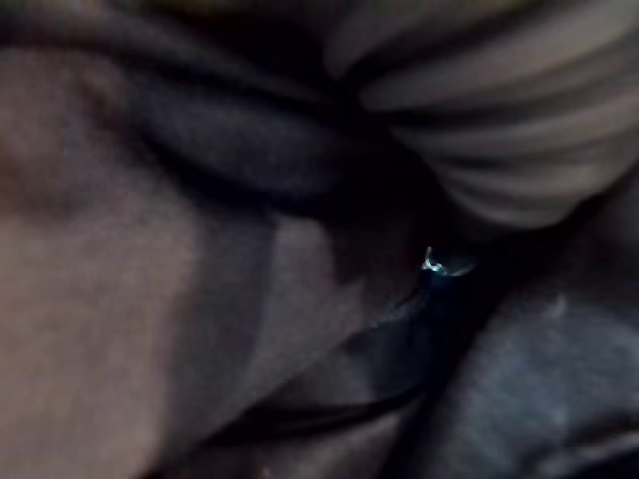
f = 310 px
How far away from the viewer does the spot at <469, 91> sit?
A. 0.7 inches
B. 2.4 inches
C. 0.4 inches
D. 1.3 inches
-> B.
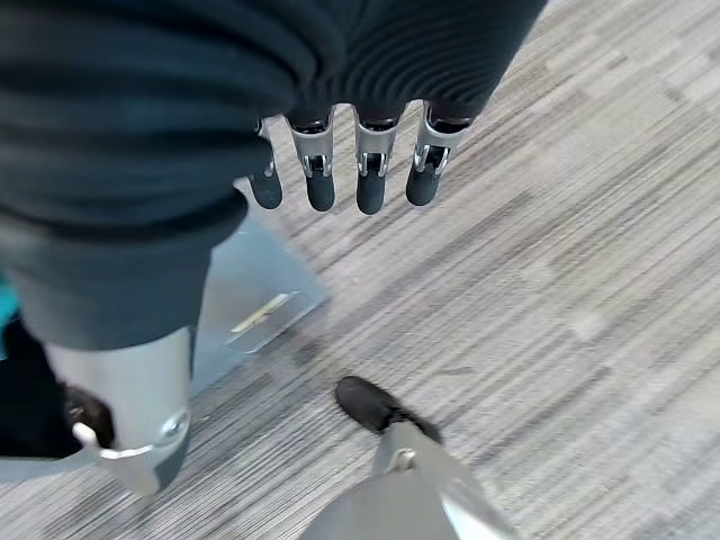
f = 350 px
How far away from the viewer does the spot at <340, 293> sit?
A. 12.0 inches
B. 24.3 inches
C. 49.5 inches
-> B.
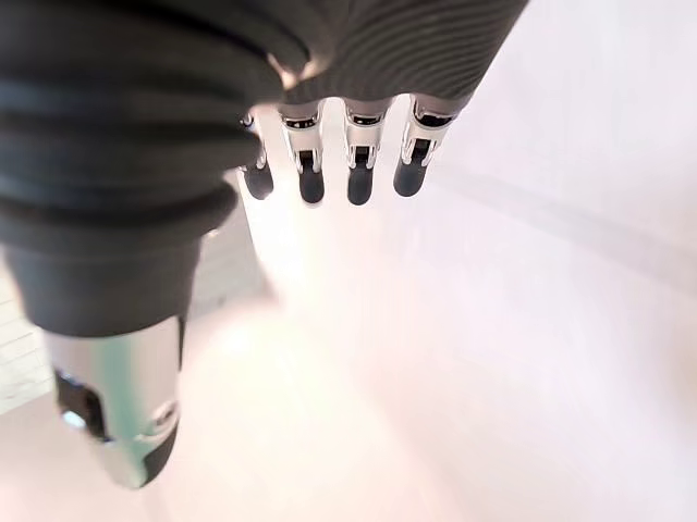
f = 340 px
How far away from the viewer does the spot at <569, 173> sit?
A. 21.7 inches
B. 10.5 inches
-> A.
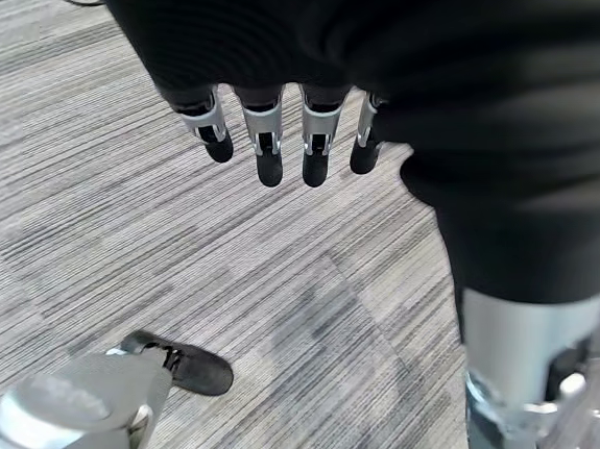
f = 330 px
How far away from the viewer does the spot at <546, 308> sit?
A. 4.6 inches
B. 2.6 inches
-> B.
